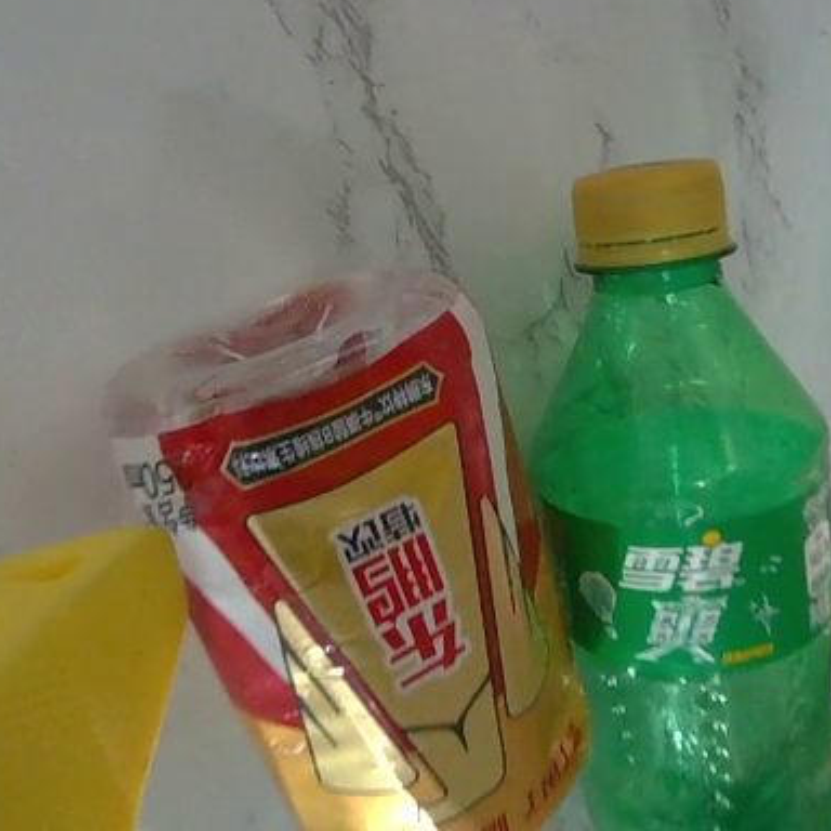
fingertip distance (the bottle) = 7 centimeters
